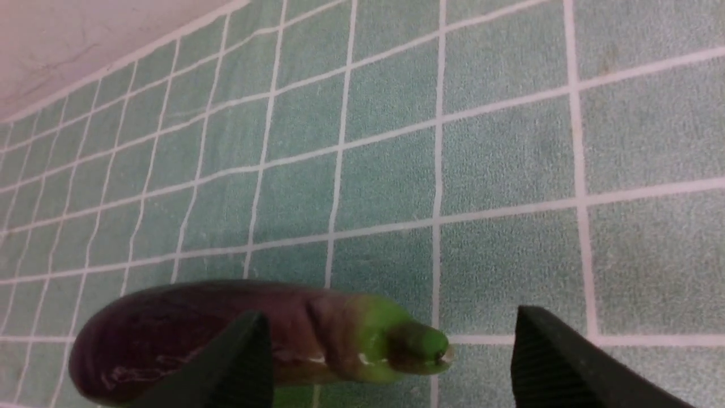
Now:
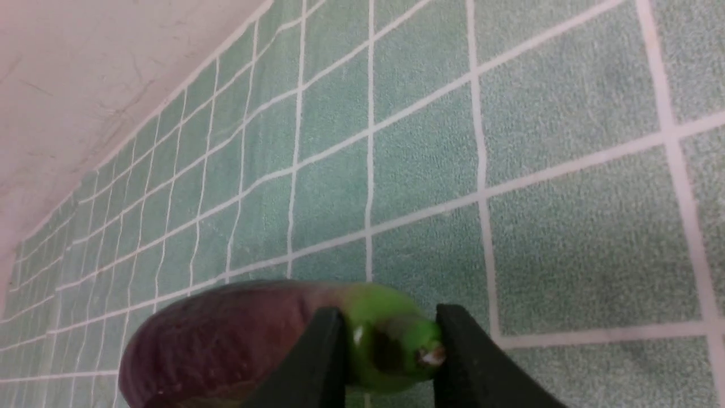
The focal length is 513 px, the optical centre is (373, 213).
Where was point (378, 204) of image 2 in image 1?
[343, 214]
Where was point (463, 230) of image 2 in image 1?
[417, 247]
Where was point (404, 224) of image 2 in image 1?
[365, 234]
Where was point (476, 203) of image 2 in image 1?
[430, 226]
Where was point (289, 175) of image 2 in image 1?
[255, 173]
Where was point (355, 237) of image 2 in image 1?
[318, 239]
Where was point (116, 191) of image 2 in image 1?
[37, 149]
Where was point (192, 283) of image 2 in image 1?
[132, 258]
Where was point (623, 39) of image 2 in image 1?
[557, 123]
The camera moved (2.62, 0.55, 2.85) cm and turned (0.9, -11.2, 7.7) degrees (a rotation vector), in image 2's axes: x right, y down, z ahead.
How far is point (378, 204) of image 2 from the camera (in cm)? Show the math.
Match in image 1: (343, 214)
Lens distortion: small
Corrected for the turn = (343, 214) rotated by (-0.9, 11.2, -7.7) degrees = (444, 219)
Shift in x = 444 − 378 = 66 px
Pixels from centre = 444 − 373 = 71 px
Depth = (focal length × move right − pixels from centre × move ahead) / shift = (513 × 2.62 − 71 × 2.85) / 66 = (1344.06 − 202.35) / 66 = 1141.71 / 66 = 17.3 cm
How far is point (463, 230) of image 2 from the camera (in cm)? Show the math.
Match in image 1: (417, 247)
Lens distortion: small
Corrected for the turn = (417, 247) rotated by (-0.9, 11.2, -7.7) degrees = (526, 243)
Shift in x = 526 − 463 = 63 px
Pixels from centre = 526 − 373 = 153 px
Depth = (focal length × move right − pixels from centre × move ahead) / shift = (513 × 2.62 − 153 × 2.85) / 63 = (1344.06 − 436.05) / 63 = 908.01 / 63 = 14.4 cm
